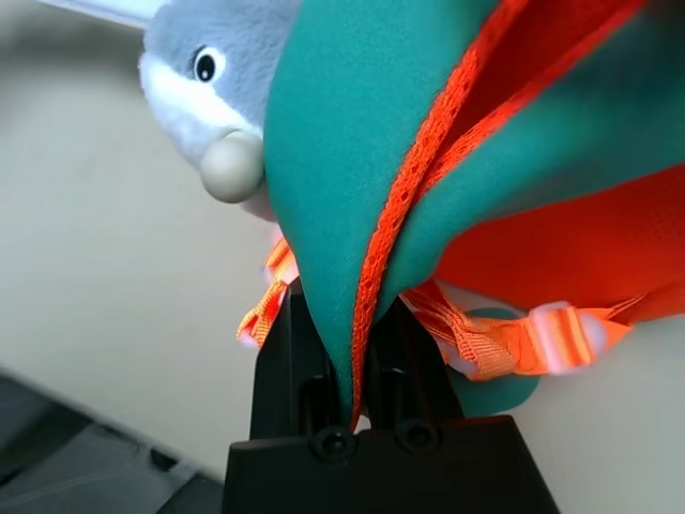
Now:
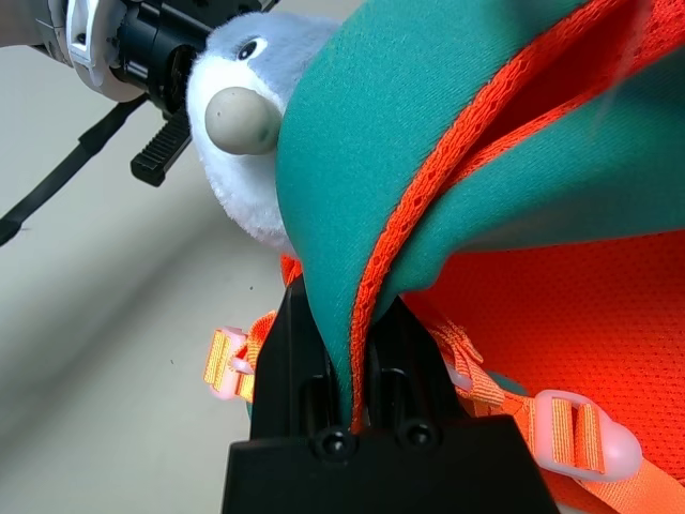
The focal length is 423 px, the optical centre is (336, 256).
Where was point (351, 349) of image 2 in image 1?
moved
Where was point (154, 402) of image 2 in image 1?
[172, 255]
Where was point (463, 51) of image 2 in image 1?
moved
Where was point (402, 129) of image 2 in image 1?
moved
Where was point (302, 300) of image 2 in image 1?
on the gripper
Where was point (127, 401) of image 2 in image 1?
[148, 253]
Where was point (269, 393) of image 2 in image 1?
on the gripper
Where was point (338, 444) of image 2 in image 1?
on the gripper
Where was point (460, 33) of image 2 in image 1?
moved
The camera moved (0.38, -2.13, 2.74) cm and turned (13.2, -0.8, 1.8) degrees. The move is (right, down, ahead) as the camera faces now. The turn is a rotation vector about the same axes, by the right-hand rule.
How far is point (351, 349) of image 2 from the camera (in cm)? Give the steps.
Match in image 1: it moved, so can't triangulate
Depth ~ 8.5 cm
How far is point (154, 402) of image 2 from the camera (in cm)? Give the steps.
Match in image 1: (172, 255)
Lens distortion: small
Corrected for the turn = (172, 255) rotated by (-13.2, 0.8, -1.8) degrees = (176, 359)
Parallax in y = 359 - 402 = -43 px
Pixels from centre = 359 - 256 = 103 px
Depth = (focal length * move down - pixels from centre * move ahead) / parallax = (423 * (-2.13) - 103 * 2.74) / (-43) = (-900.99 - 282.22) / (-43) = -1183.21 / (-43) = 27.5 cm
